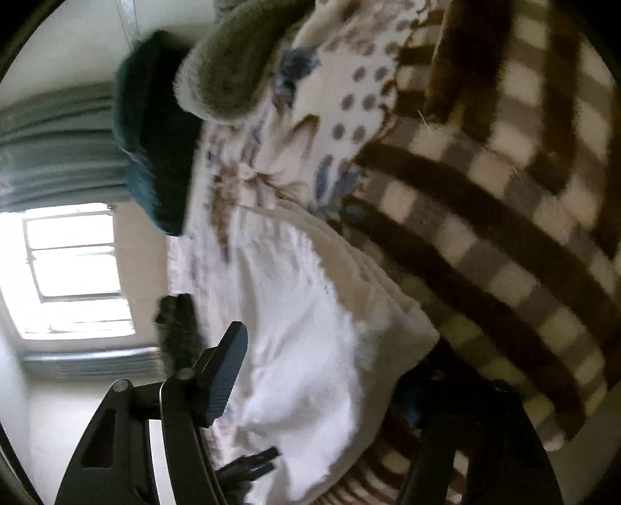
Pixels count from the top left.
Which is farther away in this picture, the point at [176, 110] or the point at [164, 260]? The point at [164, 260].
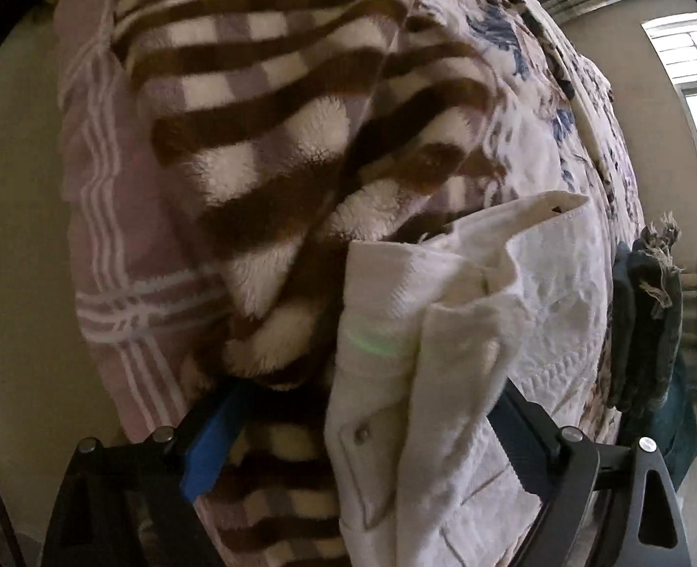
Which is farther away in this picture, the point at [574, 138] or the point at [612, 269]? The point at [612, 269].
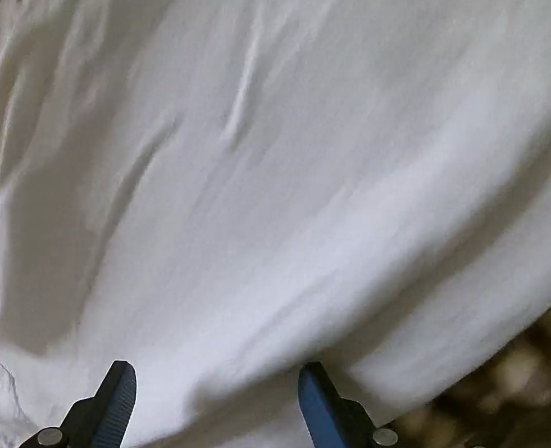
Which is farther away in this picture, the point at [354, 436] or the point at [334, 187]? The point at [334, 187].
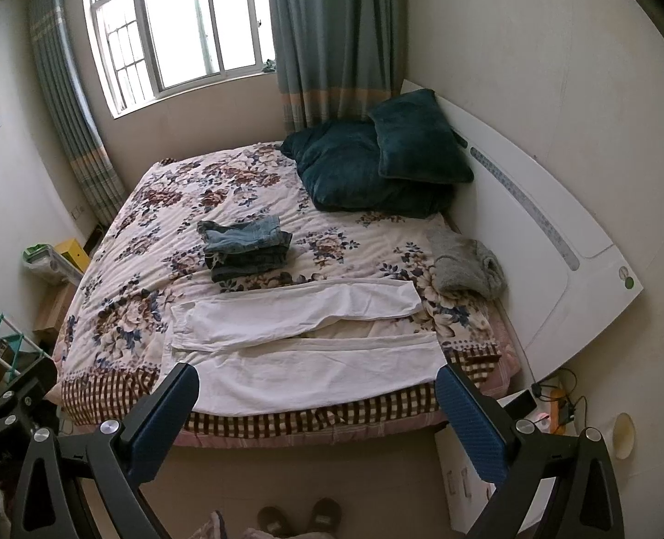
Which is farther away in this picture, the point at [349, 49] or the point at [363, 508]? The point at [349, 49].
